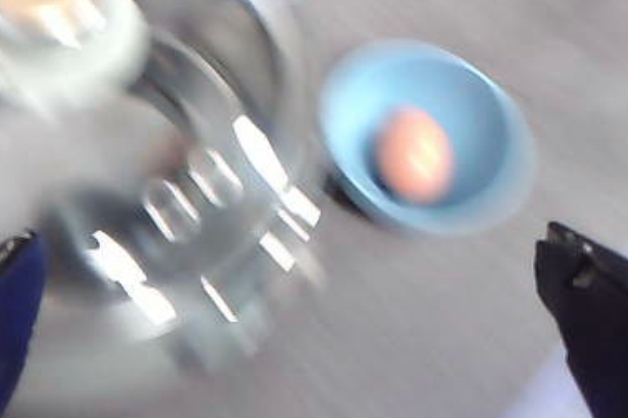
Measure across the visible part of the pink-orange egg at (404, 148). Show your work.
Actual size: about 5.5 cm
Opposite edges: (382, 126), (445, 189)
Size in pixels = sqrt((445 - 382)^2 + (189 - 126)^2) = 89 px
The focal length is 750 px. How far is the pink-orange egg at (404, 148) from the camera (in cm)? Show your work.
Depth = focal length * actual size / size in pixels = 750 * 5.5 / 89 = 46.3 cm
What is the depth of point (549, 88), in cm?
54.3
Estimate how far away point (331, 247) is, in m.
0.46
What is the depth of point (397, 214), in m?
0.42
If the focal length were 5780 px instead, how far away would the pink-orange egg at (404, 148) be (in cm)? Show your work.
Depth = focal length * actual size / size in pixels = 5780 * 5.5 / 89 = 357.2 cm
